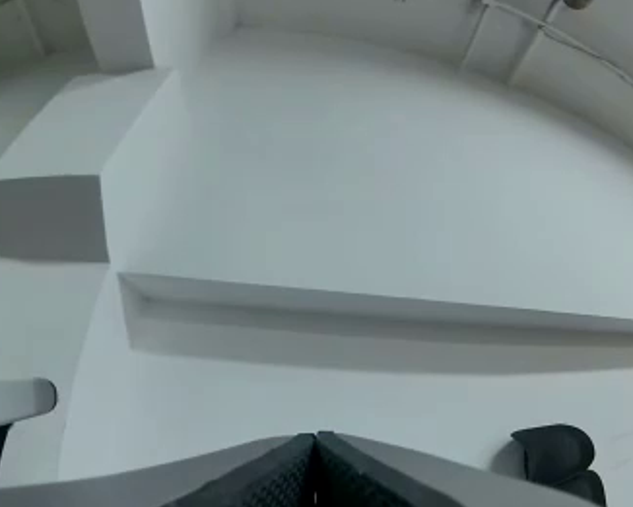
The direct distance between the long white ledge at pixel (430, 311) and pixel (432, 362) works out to 15.2 cm.
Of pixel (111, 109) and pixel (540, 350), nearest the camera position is pixel (111, 109).
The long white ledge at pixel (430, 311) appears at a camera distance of 75.6 cm.
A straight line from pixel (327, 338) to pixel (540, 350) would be 75.0 cm long.
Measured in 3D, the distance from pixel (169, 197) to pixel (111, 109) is 30.9 cm.
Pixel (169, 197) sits 77.1 cm from the camera.
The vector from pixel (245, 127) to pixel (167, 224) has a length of 46.6 cm.
